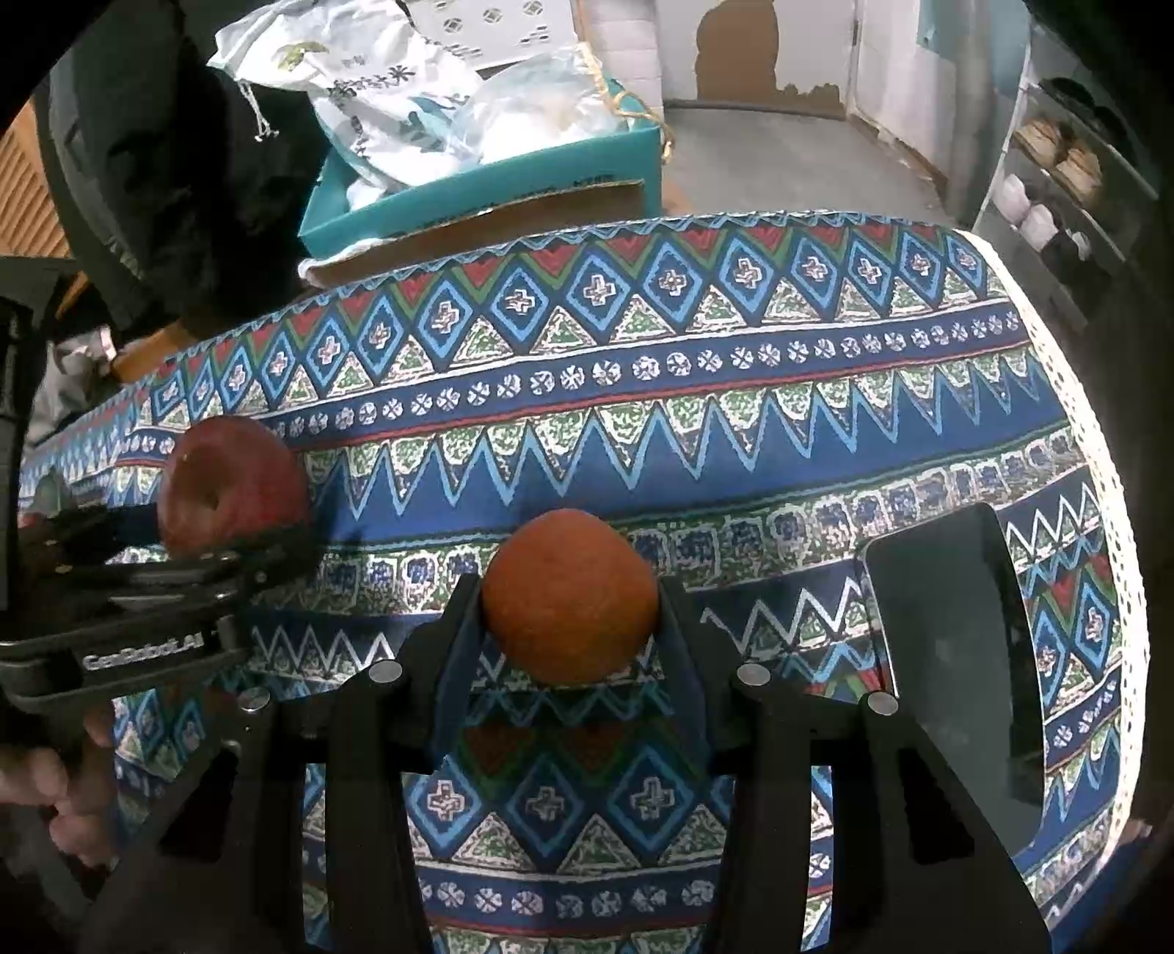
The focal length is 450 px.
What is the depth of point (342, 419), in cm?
19.9
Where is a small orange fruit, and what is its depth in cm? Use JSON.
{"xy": [569, 597], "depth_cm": 9.5}
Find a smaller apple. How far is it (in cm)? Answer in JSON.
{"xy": [230, 485], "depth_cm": 13.3}
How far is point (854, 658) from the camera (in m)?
0.128
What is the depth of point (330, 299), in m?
0.215
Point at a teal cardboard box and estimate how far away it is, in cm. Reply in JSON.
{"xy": [621, 157], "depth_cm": 32.6}
